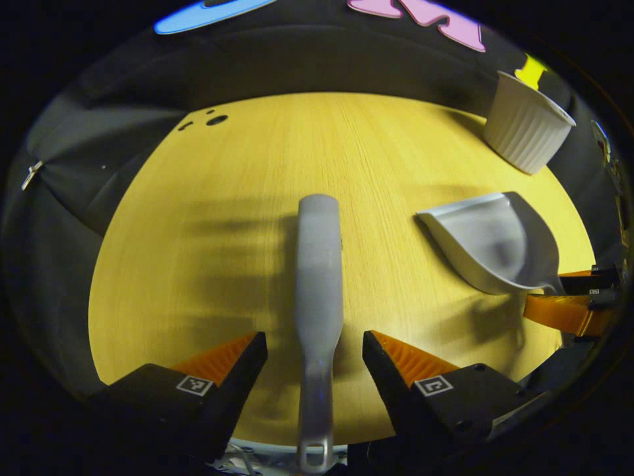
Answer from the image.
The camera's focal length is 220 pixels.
<question>Estimate how far from the lens the pan is. Roughly is fine.</question>
<answer>20 cm.</answer>
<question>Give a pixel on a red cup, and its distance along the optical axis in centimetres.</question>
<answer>Not in the image.</answer>
<question>Can you tell how far the yellow wooden desk at (263, 165) is from the camera? Roughly is fine.</question>
<answer>28 cm.</answer>
